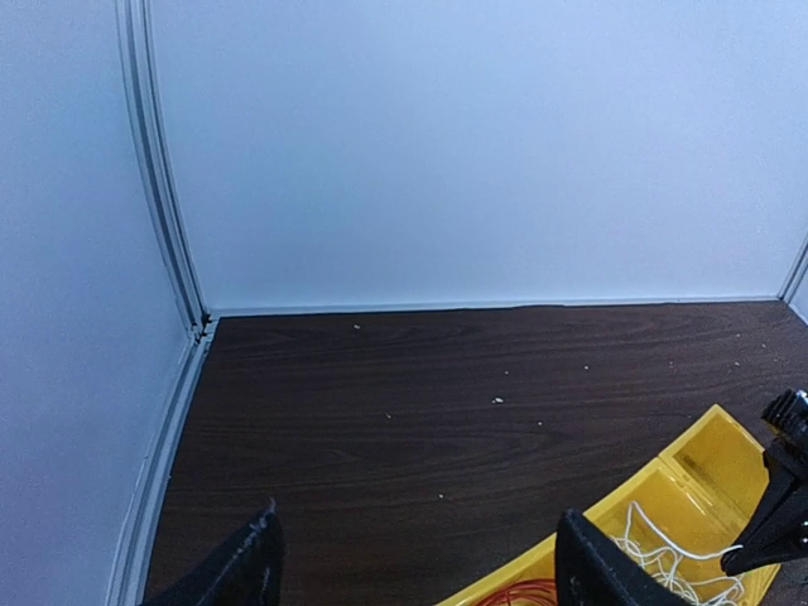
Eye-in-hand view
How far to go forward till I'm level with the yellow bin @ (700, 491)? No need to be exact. That'd be 14cm.
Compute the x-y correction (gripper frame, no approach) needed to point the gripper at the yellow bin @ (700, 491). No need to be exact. Shift 24cm to the right and 17cm down.
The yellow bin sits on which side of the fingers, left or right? My answer: right.
